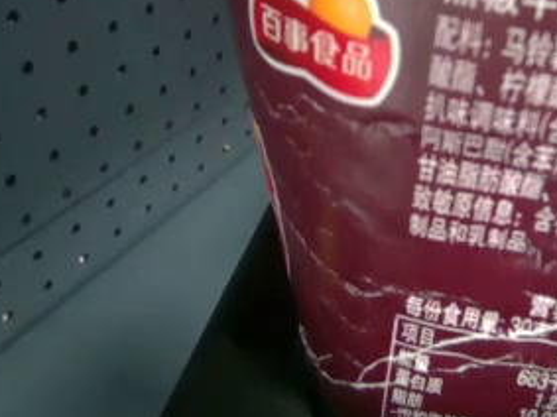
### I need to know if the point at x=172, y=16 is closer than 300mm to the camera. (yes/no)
no

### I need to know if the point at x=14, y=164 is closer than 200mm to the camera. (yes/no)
no

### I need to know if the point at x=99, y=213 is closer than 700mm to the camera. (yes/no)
yes

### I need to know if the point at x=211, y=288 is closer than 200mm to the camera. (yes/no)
no

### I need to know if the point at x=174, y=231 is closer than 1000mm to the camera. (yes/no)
yes

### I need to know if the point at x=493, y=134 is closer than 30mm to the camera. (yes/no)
no

